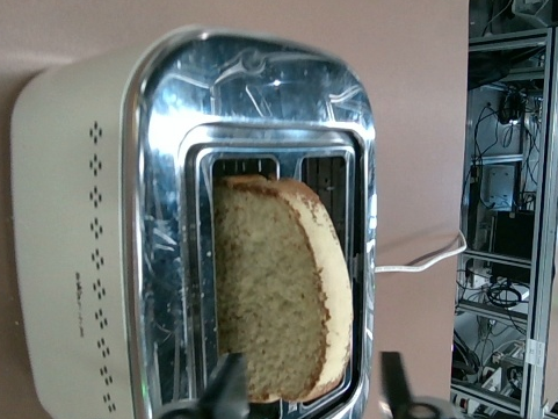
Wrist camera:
please estimate depth for the toaster
=> Approximately 200 mm
What's the left-right separation from the fingertips to the toaster?
=> Left: 107 mm
Current distance from fingertips to the bread?
=> Approximately 42 mm
In the gripper's own coordinates, how far up or down is the toaster from its approach axis?
=> Up: 40 mm
